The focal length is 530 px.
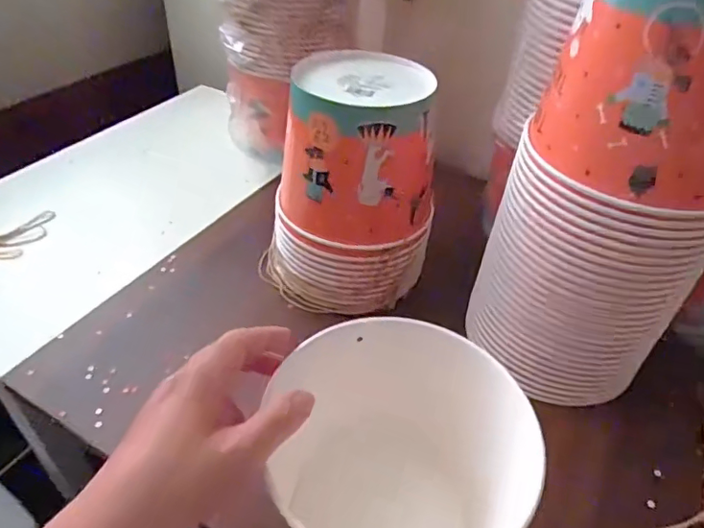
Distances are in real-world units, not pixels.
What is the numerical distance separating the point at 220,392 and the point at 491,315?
0.979 ft

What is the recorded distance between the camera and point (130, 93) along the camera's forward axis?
1117 mm

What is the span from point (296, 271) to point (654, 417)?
1.167 ft

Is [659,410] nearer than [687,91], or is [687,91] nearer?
[687,91]

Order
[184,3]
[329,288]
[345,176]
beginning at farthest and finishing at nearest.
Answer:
1. [184,3]
2. [329,288]
3. [345,176]

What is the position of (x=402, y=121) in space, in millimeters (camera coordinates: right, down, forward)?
(43, -121, 454)

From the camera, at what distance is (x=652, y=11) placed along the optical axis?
0.299 metres

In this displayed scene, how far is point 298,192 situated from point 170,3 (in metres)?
0.749

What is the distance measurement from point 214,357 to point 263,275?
1.014 feet

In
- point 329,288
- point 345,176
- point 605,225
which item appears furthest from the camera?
point 329,288

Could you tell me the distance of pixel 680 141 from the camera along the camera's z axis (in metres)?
0.319

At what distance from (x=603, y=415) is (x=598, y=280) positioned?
129mm

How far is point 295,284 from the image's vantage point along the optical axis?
0.553 m

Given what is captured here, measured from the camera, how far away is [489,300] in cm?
50.5

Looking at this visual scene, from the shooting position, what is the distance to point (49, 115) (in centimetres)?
94.6

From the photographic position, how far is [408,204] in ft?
1.624

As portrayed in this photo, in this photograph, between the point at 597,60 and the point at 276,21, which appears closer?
the point at 597,60

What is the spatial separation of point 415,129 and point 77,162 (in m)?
0.510

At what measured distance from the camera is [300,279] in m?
0.547

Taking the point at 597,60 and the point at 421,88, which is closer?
the point at 597,60

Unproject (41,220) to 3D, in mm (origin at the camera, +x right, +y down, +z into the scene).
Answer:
(-367, -52, 632)

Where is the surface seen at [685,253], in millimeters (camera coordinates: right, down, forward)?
(248, -7, 397)

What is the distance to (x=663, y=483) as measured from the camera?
0.432 metres
